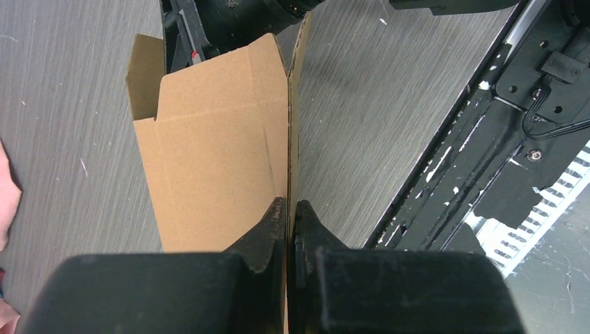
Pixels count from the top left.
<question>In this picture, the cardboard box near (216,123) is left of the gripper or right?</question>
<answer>Left</answer>
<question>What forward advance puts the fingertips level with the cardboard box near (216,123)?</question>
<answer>4.0 centimeters</answer>
